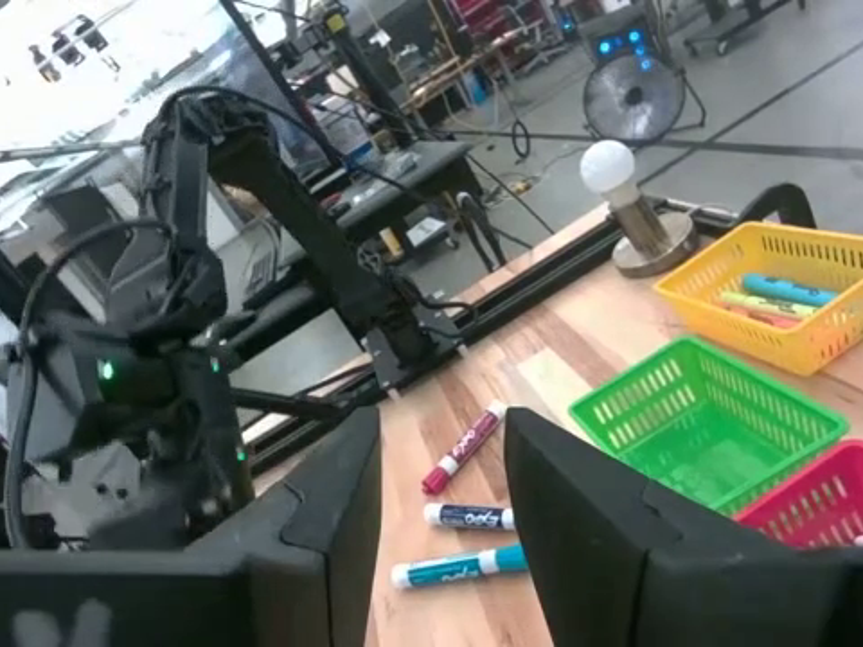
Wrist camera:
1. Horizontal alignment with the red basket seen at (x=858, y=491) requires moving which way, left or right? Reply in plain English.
To reach the red basket seen at (x=858, y=491), the hand has to go right.
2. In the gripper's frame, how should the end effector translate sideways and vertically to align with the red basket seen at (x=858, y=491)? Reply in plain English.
The sideways and vertical offset from the gripper's axis to the red basket seen at (x=858, y=491) is 9.4 inches right and 5.3 inches down.
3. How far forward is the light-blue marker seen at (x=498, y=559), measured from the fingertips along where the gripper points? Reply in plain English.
The approach depth from the fingertips to the light-blue marker seen at (x=498, y=559) is about 9.5 inches.
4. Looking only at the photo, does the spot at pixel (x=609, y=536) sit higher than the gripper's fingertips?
No.
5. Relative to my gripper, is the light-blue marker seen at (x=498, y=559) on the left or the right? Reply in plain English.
In this image, the light-blue marker seen at (x=498, y=559) sits on the gripper's right.
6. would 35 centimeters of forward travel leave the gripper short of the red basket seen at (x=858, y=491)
No.
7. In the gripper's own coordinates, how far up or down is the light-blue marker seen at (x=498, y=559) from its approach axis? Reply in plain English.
For the arm to point straight at the light-blue marker seen at (x=498, y=559), its up/down shift in the gripper frame is 10.0 inches down.
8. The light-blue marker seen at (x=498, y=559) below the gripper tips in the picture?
Yes.
